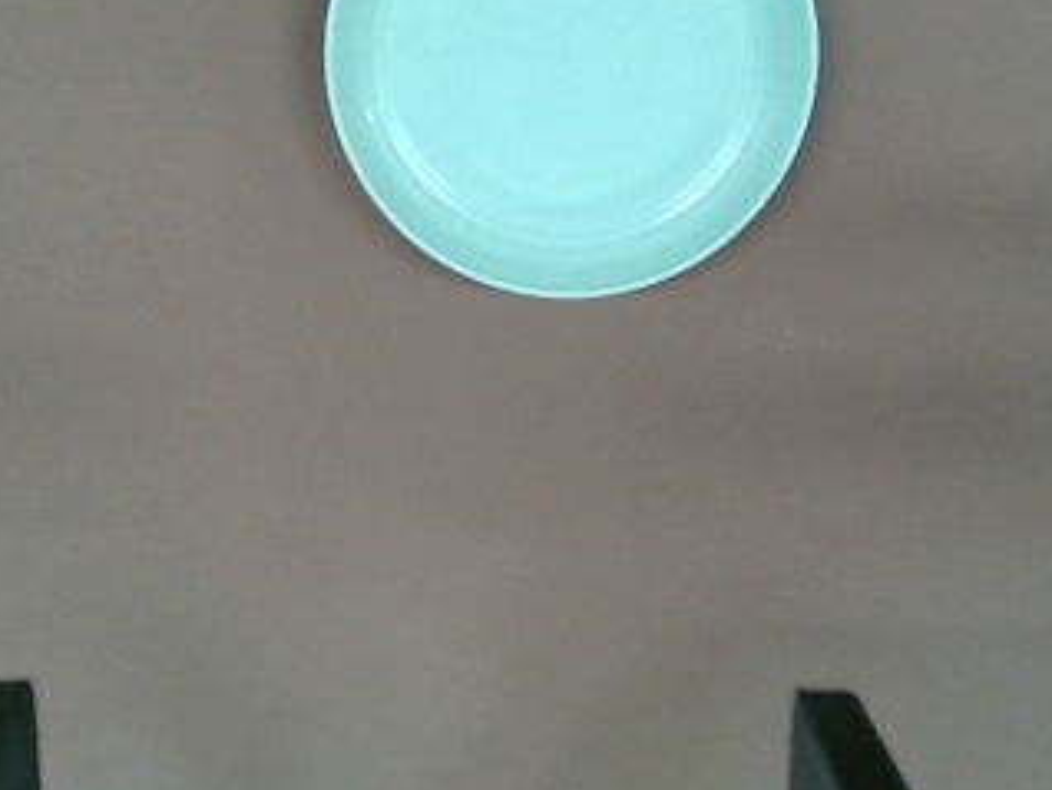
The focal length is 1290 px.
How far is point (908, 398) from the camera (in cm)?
58.1
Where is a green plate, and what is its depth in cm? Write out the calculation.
Pixel: (570, 51)
Endpoints: (322, 52), (818, 52)
Size in the image = 818 - 322 = 496 px
True size: about 19.9 cm
Depth = focal length * true size / size in the image = 1290 * 19.9 / 496 = 51.8 cm
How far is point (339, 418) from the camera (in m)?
0.59
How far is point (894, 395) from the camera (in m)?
0.58
